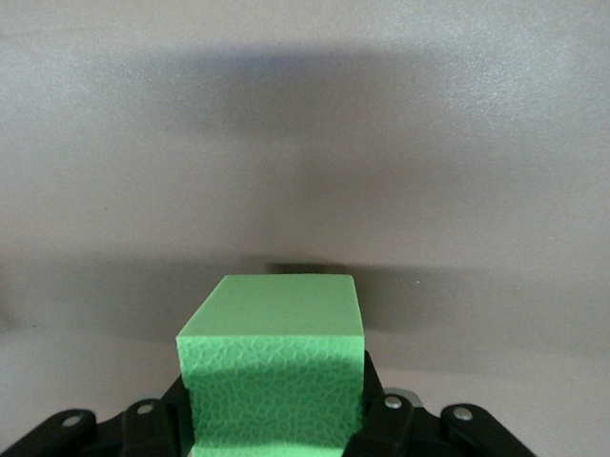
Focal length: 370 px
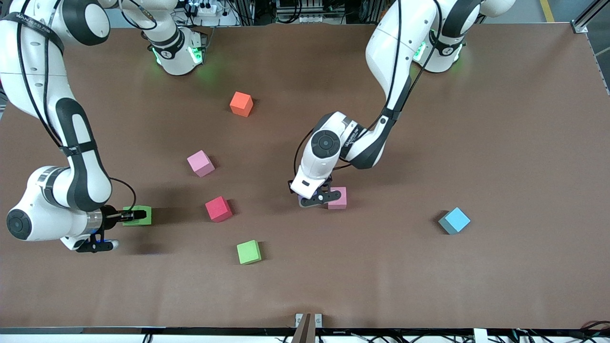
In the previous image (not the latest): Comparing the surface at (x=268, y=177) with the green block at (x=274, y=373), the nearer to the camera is the green block at (x=274, y=373).
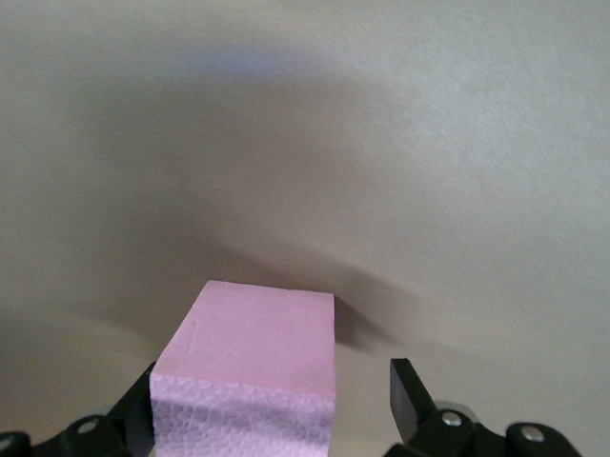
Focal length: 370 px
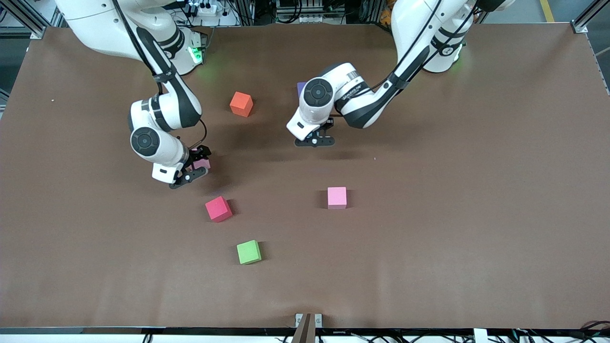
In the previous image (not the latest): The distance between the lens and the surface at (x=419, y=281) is 16 centimeters.
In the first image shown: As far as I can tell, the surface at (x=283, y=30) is 15 centimeters from the camera.
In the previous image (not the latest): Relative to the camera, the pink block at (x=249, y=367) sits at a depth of 12 centimeters.
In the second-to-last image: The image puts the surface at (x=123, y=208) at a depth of 16 centimeters.
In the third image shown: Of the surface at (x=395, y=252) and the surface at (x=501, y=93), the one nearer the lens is the surface at (x=501, y=93).
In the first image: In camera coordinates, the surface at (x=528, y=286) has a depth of 17 centimeters.
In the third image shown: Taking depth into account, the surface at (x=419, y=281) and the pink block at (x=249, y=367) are 8 centimeters apart.
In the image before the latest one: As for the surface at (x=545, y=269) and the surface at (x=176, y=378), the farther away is the surface at (x=545, y=269).
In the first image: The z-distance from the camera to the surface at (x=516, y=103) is 15 centimeters.
